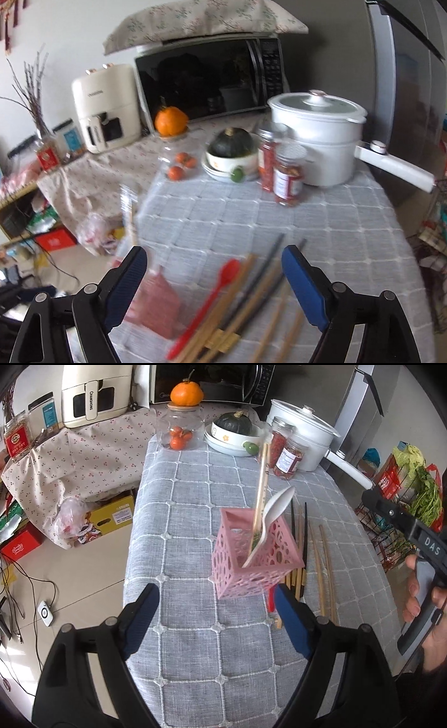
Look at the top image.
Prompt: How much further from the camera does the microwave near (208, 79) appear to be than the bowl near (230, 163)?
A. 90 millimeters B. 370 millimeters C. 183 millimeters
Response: A

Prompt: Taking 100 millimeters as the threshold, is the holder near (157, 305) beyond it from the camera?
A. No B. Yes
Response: B

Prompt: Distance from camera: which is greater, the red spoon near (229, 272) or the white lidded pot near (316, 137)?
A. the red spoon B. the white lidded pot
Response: B

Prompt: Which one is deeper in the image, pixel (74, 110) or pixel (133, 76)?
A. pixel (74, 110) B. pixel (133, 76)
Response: A

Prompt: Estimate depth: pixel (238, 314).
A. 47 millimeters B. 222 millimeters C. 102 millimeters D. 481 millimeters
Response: B

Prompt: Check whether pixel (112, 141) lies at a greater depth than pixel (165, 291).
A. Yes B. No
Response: A

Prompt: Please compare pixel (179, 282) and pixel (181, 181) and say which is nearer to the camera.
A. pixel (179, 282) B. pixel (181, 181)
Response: A

